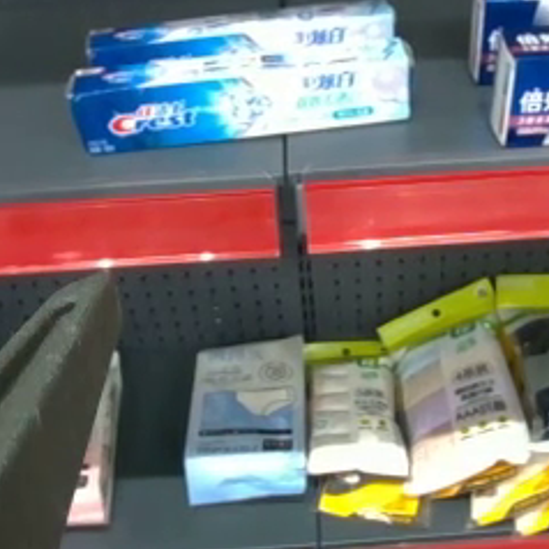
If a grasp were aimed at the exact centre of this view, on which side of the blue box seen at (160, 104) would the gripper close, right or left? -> Right
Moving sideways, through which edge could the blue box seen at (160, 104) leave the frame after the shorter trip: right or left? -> Left
